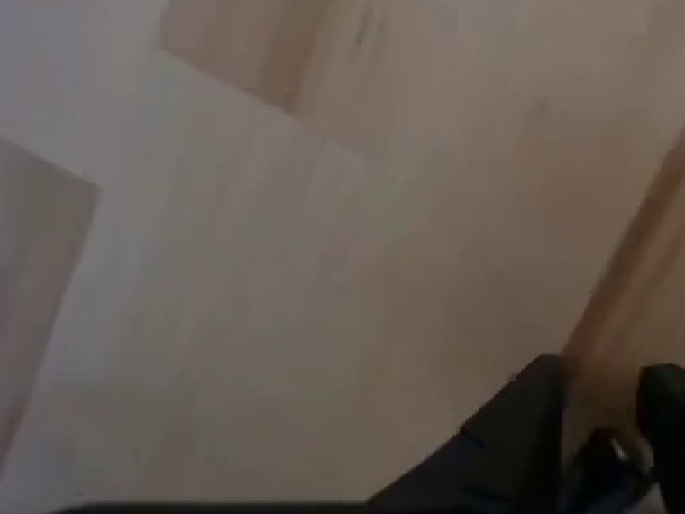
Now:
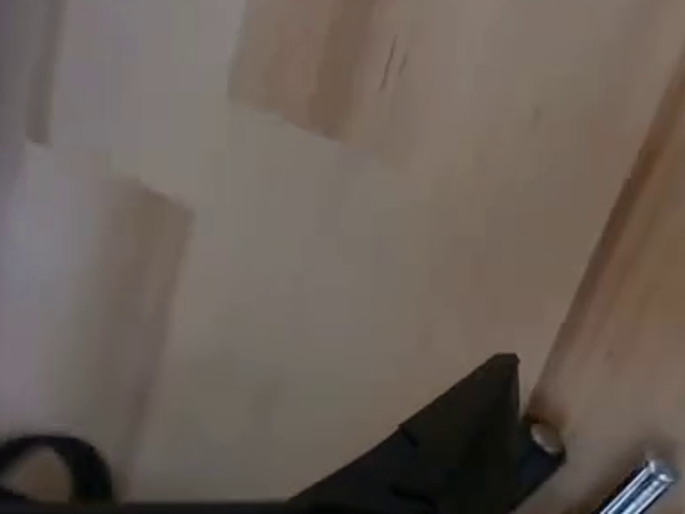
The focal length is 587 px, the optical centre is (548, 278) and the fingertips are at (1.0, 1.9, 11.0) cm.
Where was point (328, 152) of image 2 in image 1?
[283, 130]
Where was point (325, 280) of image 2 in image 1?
[264, 291]
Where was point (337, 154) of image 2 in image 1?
[294, 133]
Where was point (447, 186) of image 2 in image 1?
[431, 188]
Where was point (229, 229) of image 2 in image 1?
[145, 215]
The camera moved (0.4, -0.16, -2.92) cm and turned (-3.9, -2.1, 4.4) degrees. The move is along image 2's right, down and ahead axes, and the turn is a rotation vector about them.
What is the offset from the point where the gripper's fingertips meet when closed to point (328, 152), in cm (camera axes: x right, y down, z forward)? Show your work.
Same point in image 1: (283, 130)
Lens distortion: small
Corrected for the turn = (283, 130) rotated by (3.9, 2.1, -4.4) degrees = (292, 110)
Shift in y = 110 - 152 = -42 px
Pixels from centre = 110 - 278 = -168 px
Depth = (focal length × move down - pixels from centre × move ahead) / shift = (587 × (-0.16) - (-168) × (-2.92)) / (-42) = (-93.92 - 490.56) / (-42) = -584.48 / (-42) = 13.9 cm
Right of the camera = (x - centre x) × depth / focal length = (328 - 548) × 13.9 / 587 = -5.2 cm
Down from the camera = (y - centre y) × depth / focal length = (152 - 278) × 13.9 / 587 = -3.0 cm
From the fingertips = (right, down, depth) - fingertips = (-5.2, -3.0, 13.9) - (1.0, 1.9, 11.0) = (-6.2, -4.9, 2.9) cm
Between the fingers? no
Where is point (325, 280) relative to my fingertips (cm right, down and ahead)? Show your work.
Same point in image 1: (264, 291)
Lens distortion: small
Corrected for the turn = (264, 291) rotated by (3.9, 2.1, -4.4) degrees = (290, 272)
Shift in x = 290 - 325 = -35 px
Pixels from centre = 290 - 548 = -258 px
Depth = (focal length × move right - pixels from centre × move ahead) / shift = (587 × 0.4 - (-258) × (-2.92)) / (-35) = (234.8 - 753.36) / (-35) = -518.56 / (-35) = 14.8 cm
Right of the camera = (x - centre x) × depth / focal length = (325 - 548) × 14.8 / 587 = -5.6 cm
Down from the camera = (y - centre y) × depth / focal length = (280 - 278) × 14.8 / 587 = 0.1 cm
From the fingertips = (right, down, depth) - fingertips = (-5.6, 0.1, 14.8) - (1.0, 1.9, 11.0) = (-6.6, -1.8, 3.8) cm
Between the fingers? no
